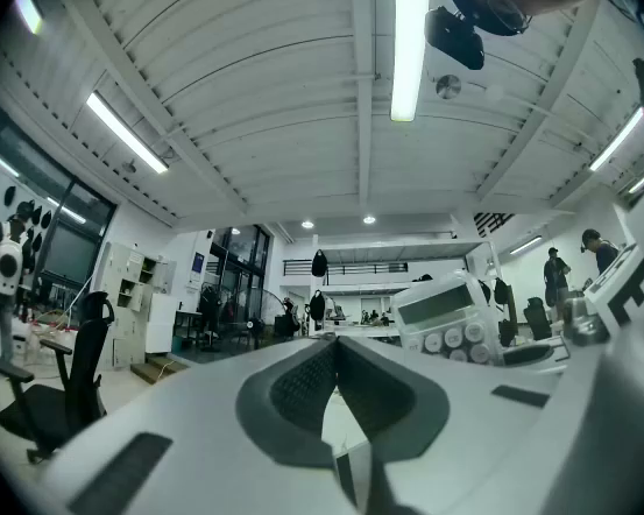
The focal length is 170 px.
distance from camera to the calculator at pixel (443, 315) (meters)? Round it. 0.14 meters
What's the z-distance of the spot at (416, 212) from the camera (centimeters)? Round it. 240 centimeters
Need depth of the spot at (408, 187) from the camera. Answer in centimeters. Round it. 224 centimeters
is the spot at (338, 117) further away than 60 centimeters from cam yes
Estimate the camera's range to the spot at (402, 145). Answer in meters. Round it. 1.62 meters
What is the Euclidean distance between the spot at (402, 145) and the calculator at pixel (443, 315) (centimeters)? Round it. 211 centimeters
